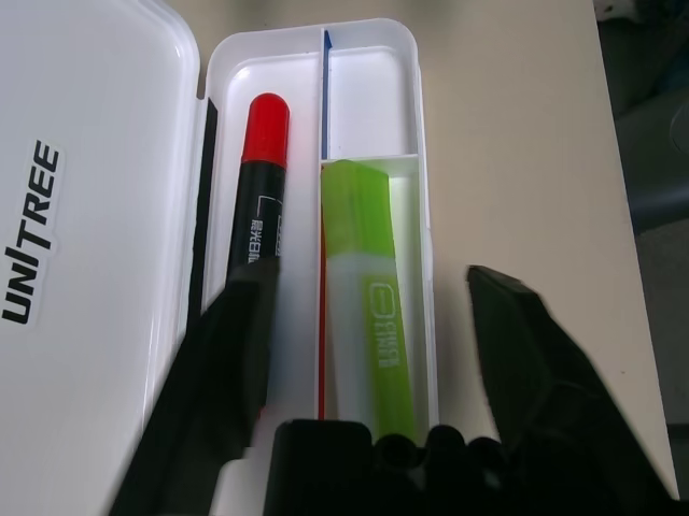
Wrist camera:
Side to side, the width of the lid at <355, 192> is about 0.024 m.
The actual distance between the lid at <355, 192> and the marker at <256, 225> is close to 0.038 m.
The lid at <355, 192> is at a depth of 0.154 m.
